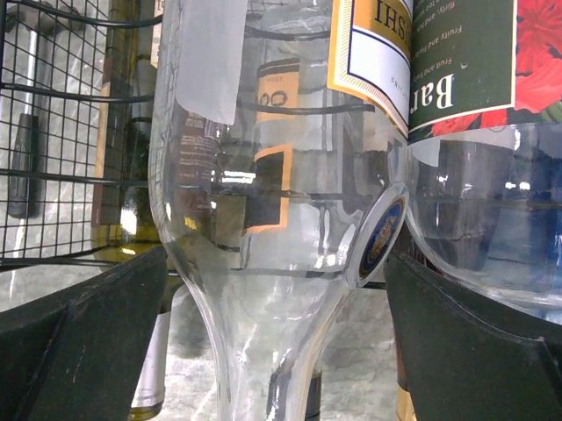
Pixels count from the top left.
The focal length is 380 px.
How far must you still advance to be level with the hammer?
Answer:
0.215 m
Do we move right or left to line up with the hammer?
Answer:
Left
